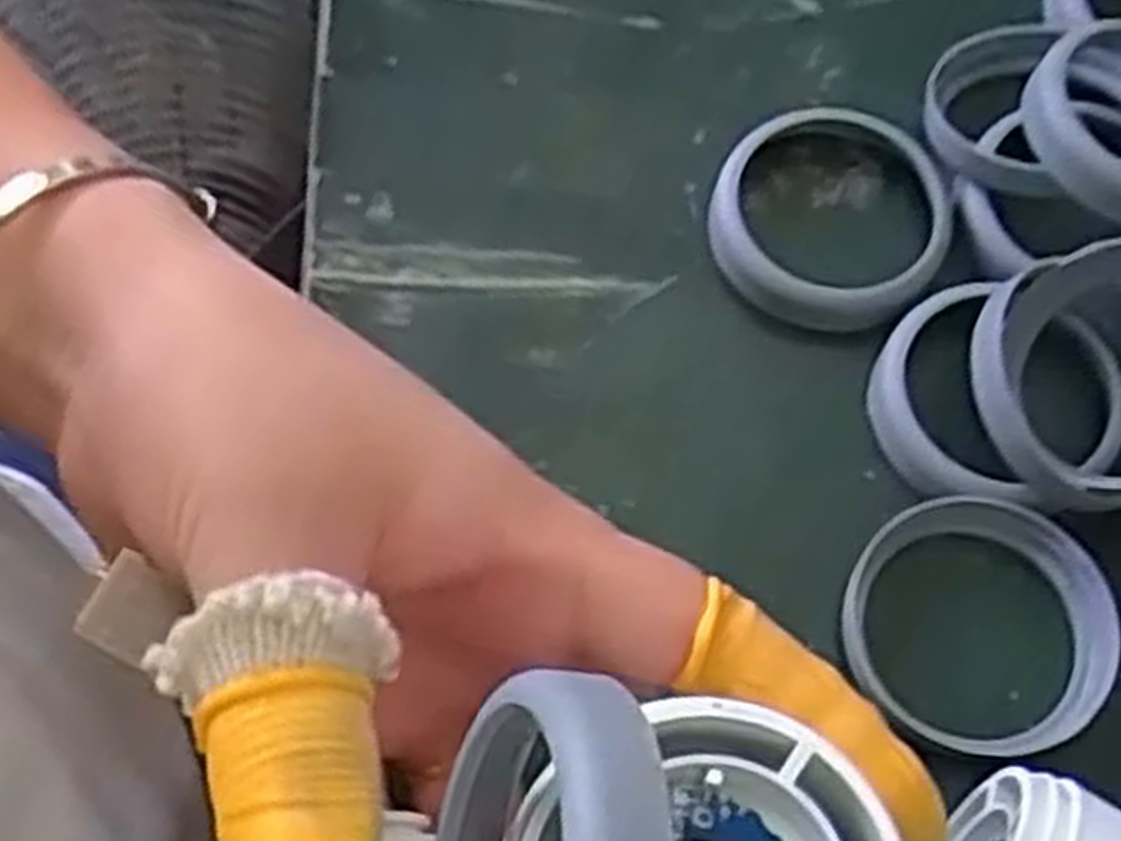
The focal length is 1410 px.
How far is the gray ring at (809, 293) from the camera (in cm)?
34.6
